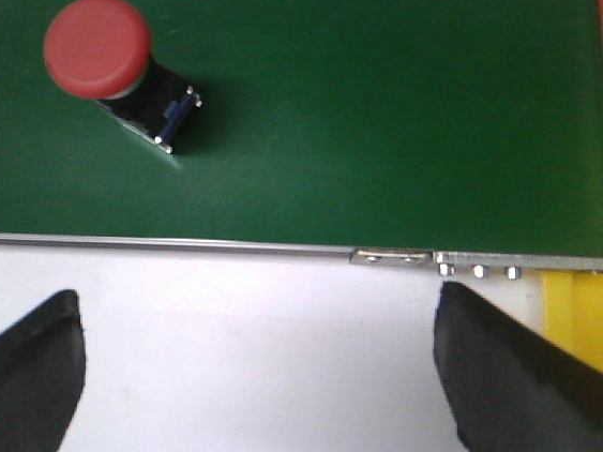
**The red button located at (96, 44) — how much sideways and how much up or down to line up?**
left 56 mm, up 52 mm

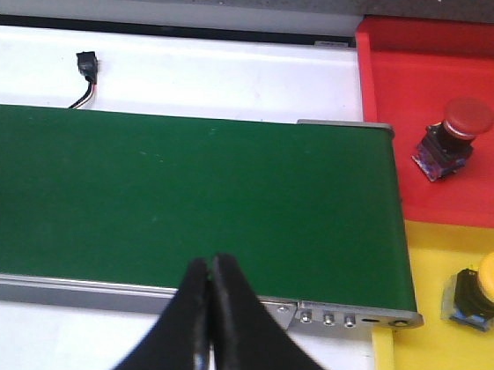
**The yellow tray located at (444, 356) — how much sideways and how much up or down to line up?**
right 171 mm, down 172 mm

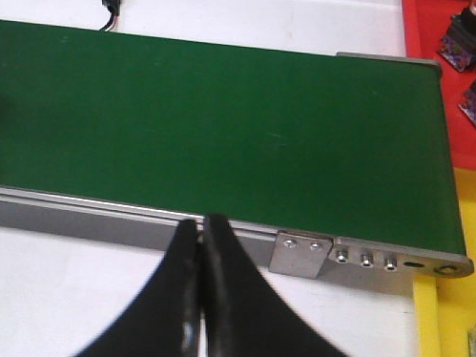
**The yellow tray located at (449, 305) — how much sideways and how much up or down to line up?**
right 165 mm, down 156 mm

